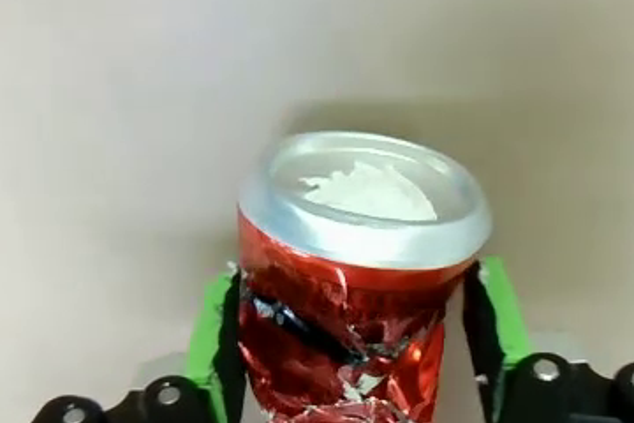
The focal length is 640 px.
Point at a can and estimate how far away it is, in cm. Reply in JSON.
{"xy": [363, 228], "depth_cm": 11.4}
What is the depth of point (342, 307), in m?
0.119
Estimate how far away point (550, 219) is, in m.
0.154
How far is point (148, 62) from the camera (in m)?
0.143
